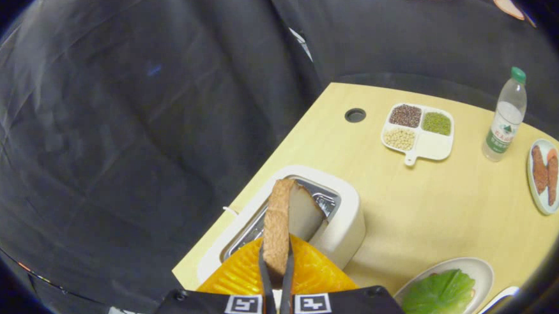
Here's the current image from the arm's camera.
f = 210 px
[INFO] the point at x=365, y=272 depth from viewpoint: 0.259 m
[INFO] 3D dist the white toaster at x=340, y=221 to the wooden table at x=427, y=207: 0.225 m
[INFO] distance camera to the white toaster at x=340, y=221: 0.180 m
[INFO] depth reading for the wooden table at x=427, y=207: 0.284 m
